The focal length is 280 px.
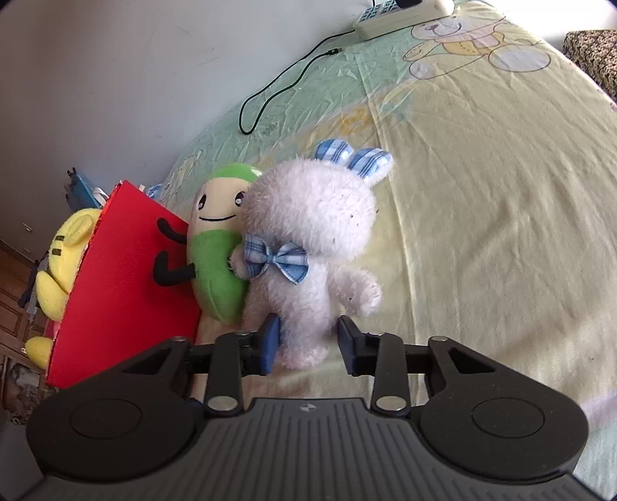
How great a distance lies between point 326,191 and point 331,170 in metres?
0.014

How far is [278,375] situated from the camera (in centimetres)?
17.9

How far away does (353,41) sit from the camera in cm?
40.2

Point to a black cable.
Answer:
(275, 94)

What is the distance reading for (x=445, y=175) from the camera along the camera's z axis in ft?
0.572

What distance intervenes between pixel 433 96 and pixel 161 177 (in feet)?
2.777

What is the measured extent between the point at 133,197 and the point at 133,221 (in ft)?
0.075

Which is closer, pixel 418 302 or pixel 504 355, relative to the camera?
pixel 504 355

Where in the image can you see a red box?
(127, 289)

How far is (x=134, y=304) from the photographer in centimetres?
21.3

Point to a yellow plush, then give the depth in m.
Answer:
(65,263), 0.175 m

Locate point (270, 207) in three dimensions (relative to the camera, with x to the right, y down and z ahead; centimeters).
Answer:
(-1.9, -2.2, 14.3)

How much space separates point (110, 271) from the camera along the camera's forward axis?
19.9cm

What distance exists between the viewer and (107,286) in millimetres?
194

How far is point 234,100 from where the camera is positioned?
1.948 ft

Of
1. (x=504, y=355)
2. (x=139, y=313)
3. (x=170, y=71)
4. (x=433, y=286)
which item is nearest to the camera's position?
(x=504, y=355)

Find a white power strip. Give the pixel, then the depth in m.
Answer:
(400, 16), 0.303 m

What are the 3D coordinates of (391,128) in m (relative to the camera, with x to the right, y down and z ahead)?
(0.072, -0.107, 0.231)

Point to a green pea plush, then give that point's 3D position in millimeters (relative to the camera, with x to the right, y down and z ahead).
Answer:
(216, 263), at (-65, 9, 192)

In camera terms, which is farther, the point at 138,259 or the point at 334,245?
the point at 138,259

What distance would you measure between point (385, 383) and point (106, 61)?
82.2 centimetres

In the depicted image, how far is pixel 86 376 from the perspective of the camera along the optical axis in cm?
15.8

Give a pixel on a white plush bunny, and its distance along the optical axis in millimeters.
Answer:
(309, 231), 141 millimeters
